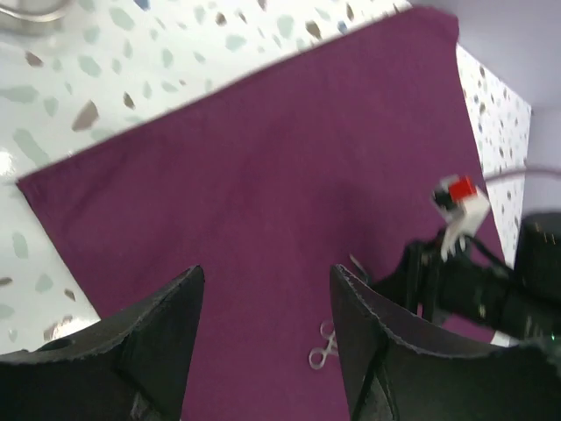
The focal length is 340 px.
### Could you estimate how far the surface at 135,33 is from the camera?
It's about 0.287 m away.

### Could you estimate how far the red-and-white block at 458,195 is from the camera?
It's about 0.314 m away.

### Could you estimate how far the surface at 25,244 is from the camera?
It's about 0.248 m away.

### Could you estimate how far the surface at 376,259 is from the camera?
It's about 0.460 m away.

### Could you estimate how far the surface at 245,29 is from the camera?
It's about 0.348 m away.

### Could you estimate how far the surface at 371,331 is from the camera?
It's about 0.084 m away.

